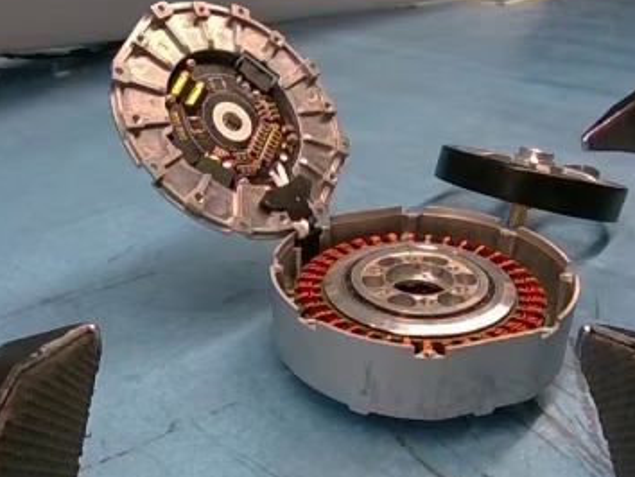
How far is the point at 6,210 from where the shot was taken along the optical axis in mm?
333

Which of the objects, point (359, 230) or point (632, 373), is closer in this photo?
point (632, 373)

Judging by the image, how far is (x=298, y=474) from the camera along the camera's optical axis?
18.4 cm

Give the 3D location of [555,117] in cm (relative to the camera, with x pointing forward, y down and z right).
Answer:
(48.5, -8.0, 15.7)

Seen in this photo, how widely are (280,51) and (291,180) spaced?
0.055m

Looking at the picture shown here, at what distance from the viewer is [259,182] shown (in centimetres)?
25.2

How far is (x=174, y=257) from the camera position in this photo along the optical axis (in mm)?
294

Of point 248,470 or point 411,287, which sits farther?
point 411,287

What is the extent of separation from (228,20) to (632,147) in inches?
6.20

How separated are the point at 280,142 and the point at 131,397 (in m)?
0.109

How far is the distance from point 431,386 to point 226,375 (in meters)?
0.069

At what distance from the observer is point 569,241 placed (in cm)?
31.8

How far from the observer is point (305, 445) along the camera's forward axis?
0.194m

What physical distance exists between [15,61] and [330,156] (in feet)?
1.428

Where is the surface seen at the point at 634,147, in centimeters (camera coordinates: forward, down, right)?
(27.2, -3.3, 11.8)

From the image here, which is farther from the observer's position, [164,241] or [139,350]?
[164,241]

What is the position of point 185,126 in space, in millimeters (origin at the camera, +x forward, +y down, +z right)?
(243, -38, -45)

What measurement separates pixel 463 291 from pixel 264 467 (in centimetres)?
8.2

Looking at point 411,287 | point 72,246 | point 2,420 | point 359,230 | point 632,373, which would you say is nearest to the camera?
point 2,420

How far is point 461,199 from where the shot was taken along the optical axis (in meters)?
0.358

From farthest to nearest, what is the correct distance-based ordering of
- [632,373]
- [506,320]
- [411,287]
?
[411,287] → [506,320] → [632,373]

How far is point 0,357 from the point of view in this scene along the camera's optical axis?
83mm

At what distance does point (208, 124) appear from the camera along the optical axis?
0.249 meters
